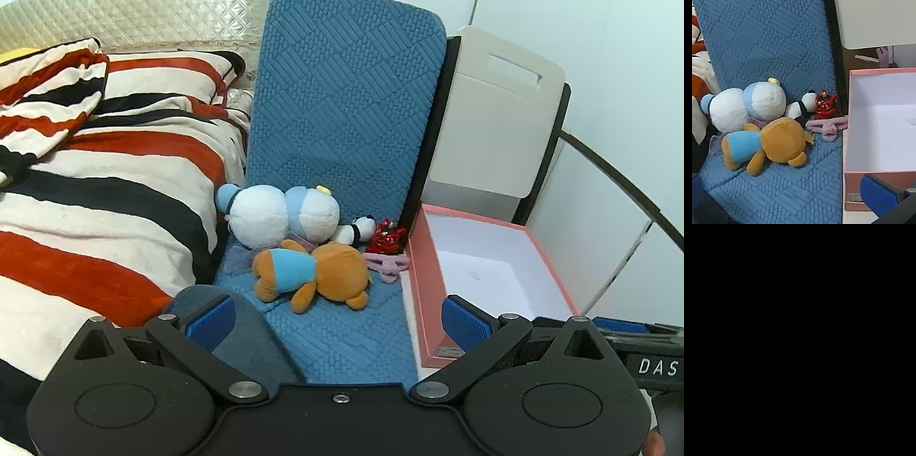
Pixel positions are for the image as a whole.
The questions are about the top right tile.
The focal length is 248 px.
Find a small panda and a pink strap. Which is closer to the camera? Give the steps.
Small panda: pixel (801, 108), depth ~ 62.1 cm
Pink strap: pixel (828, 126), depth ~ 56.2 cm
Depths: 56.2 < 62.1
Answer: pink strap
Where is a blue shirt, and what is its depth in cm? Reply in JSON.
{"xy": [743, 146], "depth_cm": 52.2}
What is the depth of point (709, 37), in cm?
58.0
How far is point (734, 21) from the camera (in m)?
0.548
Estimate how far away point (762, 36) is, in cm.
56.0
